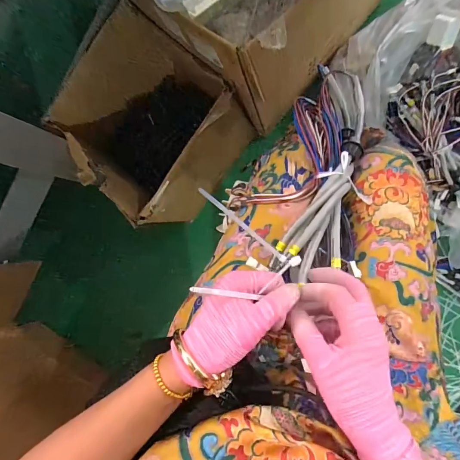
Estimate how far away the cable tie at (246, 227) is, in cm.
36.2
